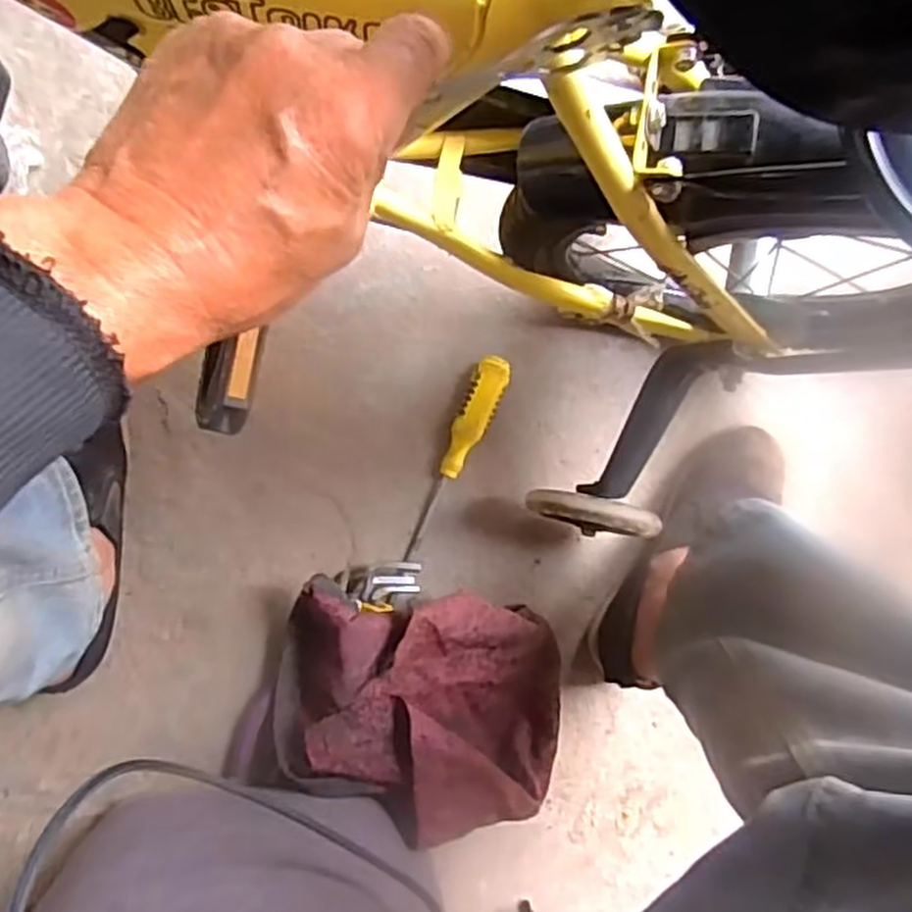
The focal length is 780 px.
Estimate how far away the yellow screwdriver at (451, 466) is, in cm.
67.5
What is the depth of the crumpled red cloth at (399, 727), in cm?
64.4
